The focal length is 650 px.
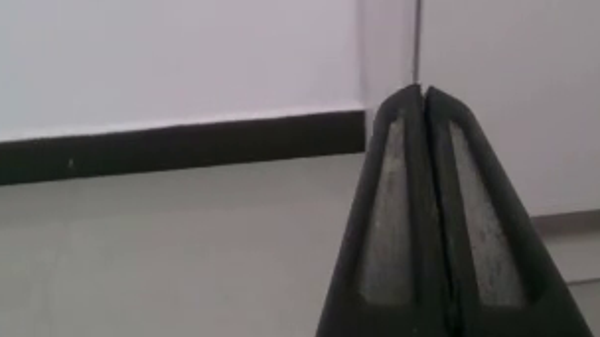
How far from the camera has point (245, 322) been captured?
595mm

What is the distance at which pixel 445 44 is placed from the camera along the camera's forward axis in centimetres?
39.1

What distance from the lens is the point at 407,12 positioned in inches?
14.85

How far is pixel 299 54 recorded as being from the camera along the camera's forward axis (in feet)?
2.096

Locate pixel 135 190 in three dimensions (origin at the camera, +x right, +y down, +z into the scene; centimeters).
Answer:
(-17.1, 2.2, 70.2)

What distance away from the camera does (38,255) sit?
657mm

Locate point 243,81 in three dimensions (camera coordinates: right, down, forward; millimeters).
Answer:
(-56, -88, 657)

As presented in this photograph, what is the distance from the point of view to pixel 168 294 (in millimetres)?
619

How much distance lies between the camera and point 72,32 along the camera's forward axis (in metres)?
0.611

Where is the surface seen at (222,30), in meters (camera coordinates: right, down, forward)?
(-0.073, -0.132, 0.619)

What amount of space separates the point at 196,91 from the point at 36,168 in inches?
7.32

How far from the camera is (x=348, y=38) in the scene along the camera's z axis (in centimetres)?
62.9

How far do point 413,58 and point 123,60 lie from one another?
337 millimetres

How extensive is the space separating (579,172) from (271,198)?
31.7cm

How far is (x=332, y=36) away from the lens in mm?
627

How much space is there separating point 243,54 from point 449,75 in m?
0.277

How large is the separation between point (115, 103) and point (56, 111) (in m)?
0.058

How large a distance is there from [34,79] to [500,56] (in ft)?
1.473
